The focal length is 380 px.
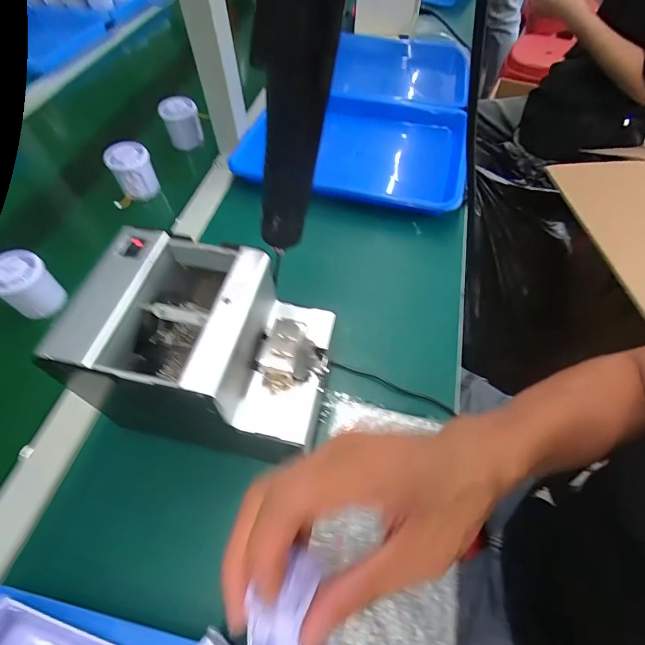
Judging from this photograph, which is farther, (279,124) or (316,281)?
(316,281)

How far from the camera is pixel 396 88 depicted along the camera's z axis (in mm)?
904

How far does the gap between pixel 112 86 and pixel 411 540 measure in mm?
1322

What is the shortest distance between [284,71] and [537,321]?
722mm

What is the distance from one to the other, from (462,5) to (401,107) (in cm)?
66.9

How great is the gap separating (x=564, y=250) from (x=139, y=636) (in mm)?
934

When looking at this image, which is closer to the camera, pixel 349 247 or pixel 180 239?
pixel 180 239

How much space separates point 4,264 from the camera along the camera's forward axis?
414 millimetres

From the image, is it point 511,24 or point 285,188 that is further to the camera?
point 511,24

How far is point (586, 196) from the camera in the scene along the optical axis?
2.256 ft

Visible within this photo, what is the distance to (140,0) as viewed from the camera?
3.445ft

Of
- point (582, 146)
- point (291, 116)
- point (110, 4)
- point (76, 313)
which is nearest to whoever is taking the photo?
point (291, 116)

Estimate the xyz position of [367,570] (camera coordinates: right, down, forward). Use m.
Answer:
(0.020, 0.111, 0.169)

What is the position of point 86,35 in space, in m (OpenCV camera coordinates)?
(-0.576, -0.699, 0.917)

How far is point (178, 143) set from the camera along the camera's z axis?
2.086 ft

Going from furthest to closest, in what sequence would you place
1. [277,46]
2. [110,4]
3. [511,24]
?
[511,24] > [110,4] > [277,46]

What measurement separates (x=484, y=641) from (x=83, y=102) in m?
1.475

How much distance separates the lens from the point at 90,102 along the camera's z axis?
3.589 ft

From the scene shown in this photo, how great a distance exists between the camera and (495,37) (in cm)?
177.1

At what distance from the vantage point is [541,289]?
0.753m

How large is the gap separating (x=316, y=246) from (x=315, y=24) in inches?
14.33

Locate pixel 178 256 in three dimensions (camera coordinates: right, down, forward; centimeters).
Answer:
(-12.0, -5.5, 31.5)

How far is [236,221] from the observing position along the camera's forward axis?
58.0 cm
